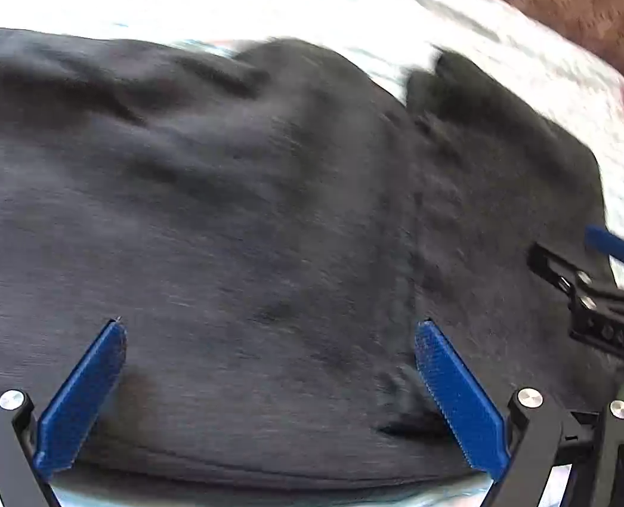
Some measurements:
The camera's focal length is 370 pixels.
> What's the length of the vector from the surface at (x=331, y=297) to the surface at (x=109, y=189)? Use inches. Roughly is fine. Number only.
5
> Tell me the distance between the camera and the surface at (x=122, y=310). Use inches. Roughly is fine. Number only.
5
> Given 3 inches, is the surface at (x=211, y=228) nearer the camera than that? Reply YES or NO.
NO.
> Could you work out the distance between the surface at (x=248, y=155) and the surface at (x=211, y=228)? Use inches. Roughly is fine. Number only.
2
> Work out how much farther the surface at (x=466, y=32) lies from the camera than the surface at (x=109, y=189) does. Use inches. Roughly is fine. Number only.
9
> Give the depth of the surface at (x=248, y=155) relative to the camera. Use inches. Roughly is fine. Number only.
7
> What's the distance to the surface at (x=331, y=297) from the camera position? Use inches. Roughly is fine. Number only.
7
